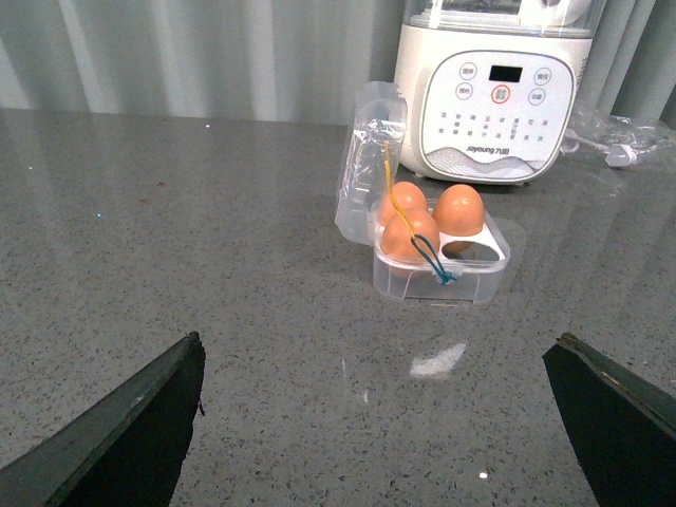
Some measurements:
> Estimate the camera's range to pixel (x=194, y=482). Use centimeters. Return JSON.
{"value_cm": 19.8}
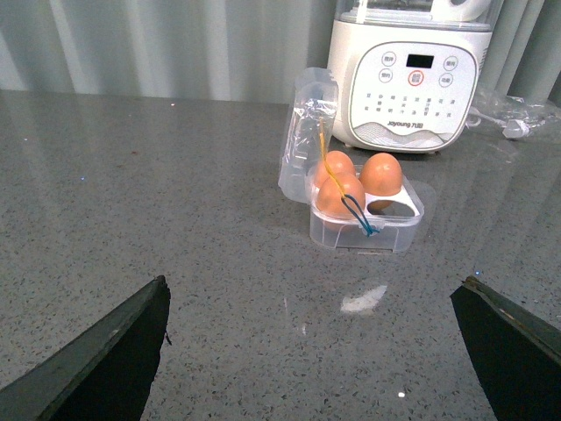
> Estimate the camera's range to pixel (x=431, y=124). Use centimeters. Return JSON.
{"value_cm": 46.6}
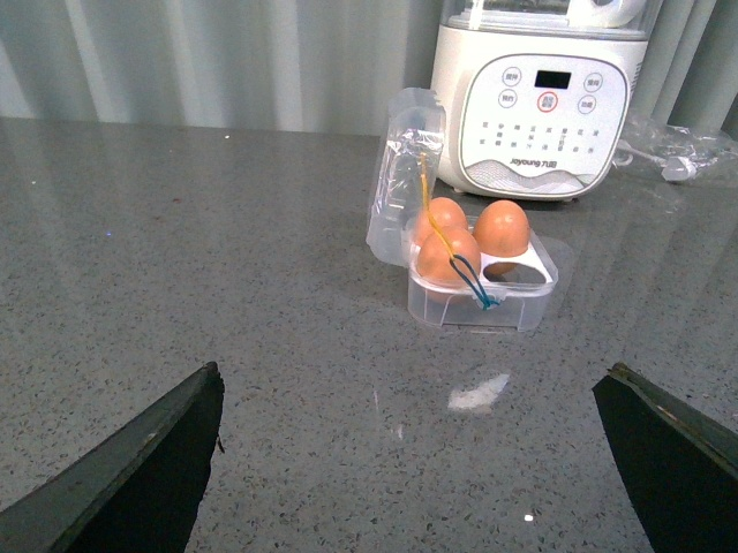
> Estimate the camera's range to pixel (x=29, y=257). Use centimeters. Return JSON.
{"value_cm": 37.9}
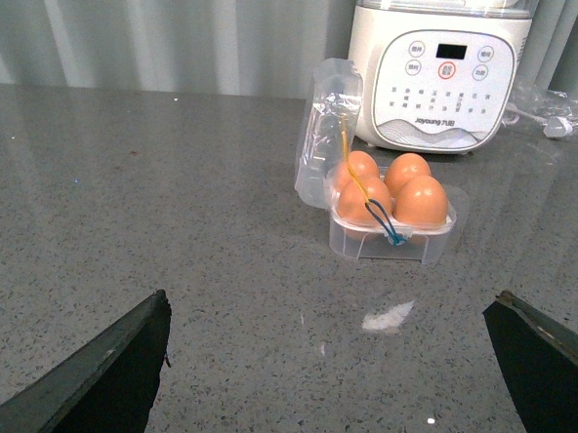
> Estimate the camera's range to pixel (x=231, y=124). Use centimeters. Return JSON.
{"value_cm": 61.1}
